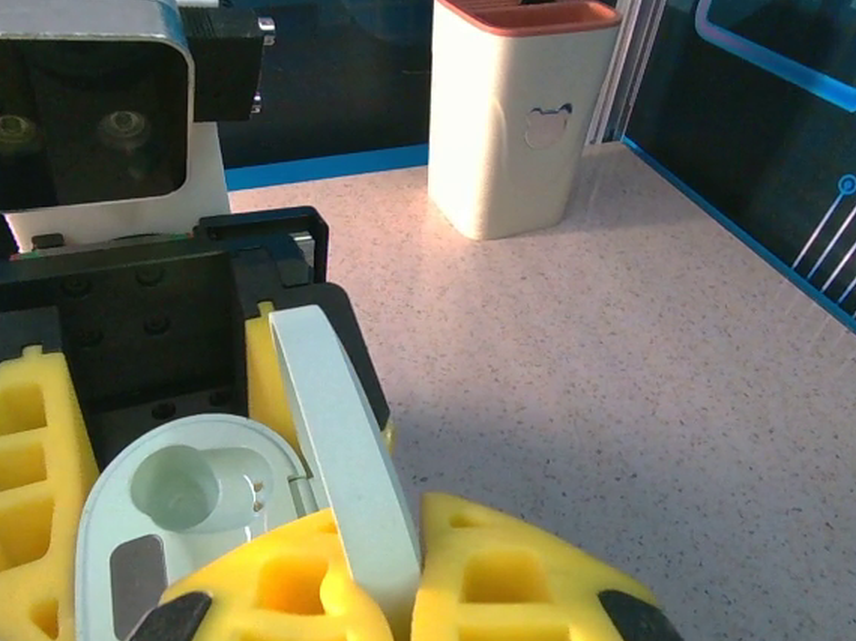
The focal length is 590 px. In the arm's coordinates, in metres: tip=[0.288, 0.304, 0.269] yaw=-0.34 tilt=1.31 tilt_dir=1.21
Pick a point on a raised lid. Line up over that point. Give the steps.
Raised lid: at (347, 455)
Where the gripper would land: (402, 527)
Offset right in the picture ~ -0.008 m
Offset up in the picture ~ -0.004 m
Picture right, in the arm's axes = (cos(yaw), sin(yaw)) = (cos(-0.34), sin(-0.34)) = (0.943, -0.333)
Picture up, in the arm's axes = (-sin(yaw), cos(yaw)) = (0.333, 0.943)
Move = offset right * picture right + offset up * picture up = -0.008 * (0.943, -0.333) + (-0.004) * (0.333, 0.943) = (-0.009, -0.001) m
New position = tip + move = (0.288, 0.304) + (-0.009, -0.001) = (0.279, 0.303) m
Distance to move = sqrt((-0.009)**2 + (-0.001)**2) = 0.009 m
Lined up to begin with (within 0.02 m)? 0.009 < 0.02, so yes
